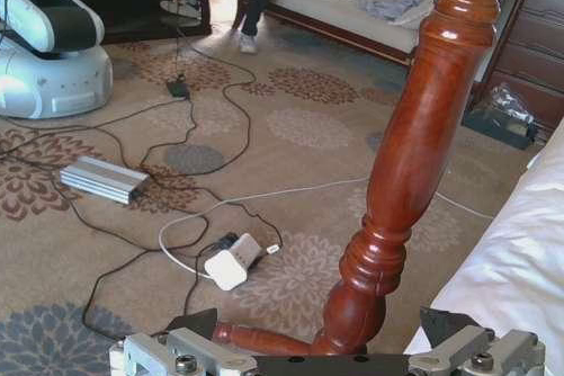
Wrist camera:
Q1. Does the white adapter surpass 0.048 m in width? Format: JSON
A1. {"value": true}

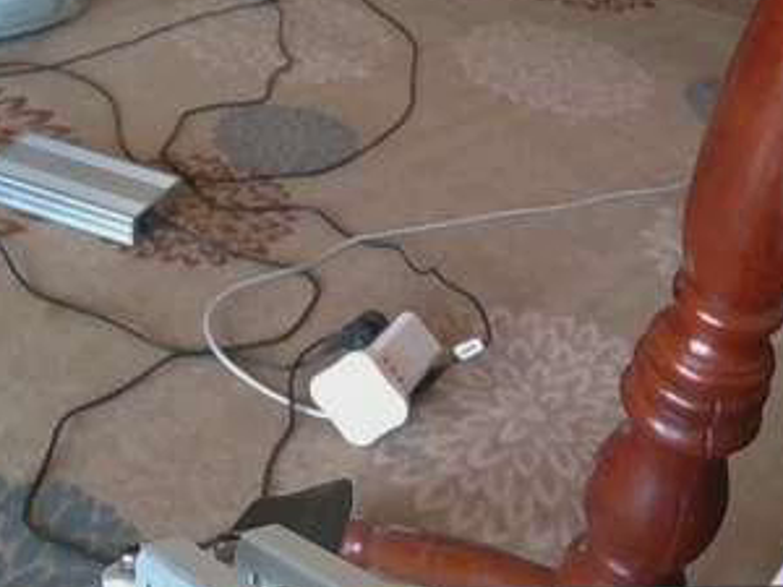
Q2. Does the small white adapter surpass 0.05 m in width? Format: JSON
A2. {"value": true}

